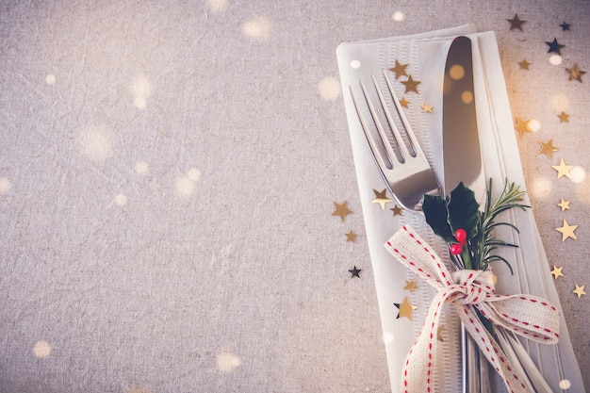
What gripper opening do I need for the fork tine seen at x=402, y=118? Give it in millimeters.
Around 4 millimeters.
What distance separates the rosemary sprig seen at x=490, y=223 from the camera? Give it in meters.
Around 0.268 meters.
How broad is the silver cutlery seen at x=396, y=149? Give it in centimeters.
Around 2.7 centimeters.
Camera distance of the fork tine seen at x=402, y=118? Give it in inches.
Around 11.1 inches.
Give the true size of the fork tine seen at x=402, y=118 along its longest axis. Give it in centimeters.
Around 5.3 centimeters.
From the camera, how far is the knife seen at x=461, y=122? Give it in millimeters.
Around 273 millimeters.
